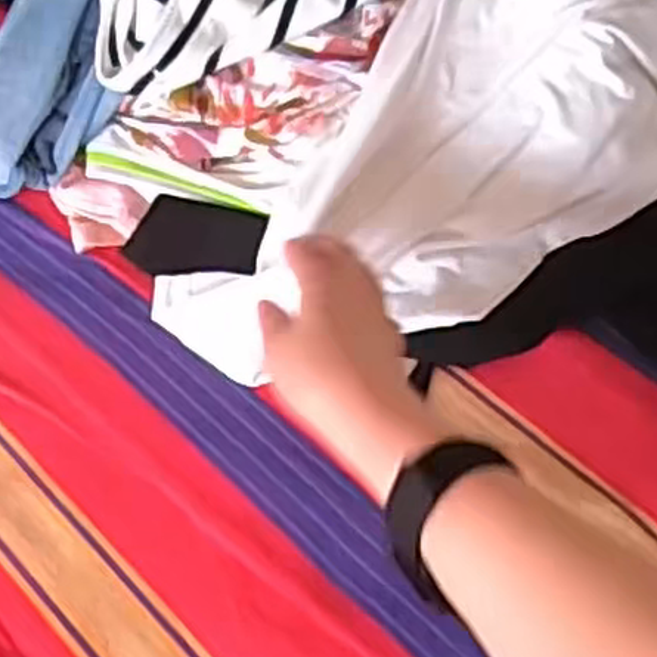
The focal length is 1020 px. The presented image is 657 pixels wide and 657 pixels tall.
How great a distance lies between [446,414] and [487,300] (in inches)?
3.23

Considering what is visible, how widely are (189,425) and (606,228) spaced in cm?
29.8

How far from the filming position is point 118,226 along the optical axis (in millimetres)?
688

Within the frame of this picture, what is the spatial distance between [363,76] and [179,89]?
12.2 cm

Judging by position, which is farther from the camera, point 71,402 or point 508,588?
point 71,402

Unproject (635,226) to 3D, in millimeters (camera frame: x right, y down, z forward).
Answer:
(198, -67, 673)

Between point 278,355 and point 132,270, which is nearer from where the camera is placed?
point 278,355

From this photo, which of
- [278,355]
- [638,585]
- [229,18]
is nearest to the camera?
[638,585]

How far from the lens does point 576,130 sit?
26.03 inches

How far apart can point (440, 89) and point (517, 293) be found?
0.144 meters

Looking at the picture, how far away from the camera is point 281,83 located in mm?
668

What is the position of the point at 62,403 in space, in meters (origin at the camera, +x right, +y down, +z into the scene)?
(-0.164, 0.047, 0.624)

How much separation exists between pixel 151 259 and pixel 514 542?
14.10 inches

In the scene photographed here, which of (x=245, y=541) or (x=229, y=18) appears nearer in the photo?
(x=245, y=541)

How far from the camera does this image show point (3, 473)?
599mm

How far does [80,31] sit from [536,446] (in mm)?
411

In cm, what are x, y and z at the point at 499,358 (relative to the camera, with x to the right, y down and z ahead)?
(10.4, 1.7, 63.4)

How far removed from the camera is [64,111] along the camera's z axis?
69.9 cm

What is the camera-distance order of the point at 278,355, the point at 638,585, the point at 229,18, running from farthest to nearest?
1. the point at 229,18
2. the point at 278,355
3. the point at 638,585

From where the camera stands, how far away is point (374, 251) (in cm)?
64.7

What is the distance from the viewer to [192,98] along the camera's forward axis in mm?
667

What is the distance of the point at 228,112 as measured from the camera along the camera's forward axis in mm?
669

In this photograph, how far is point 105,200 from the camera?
69.3 cm
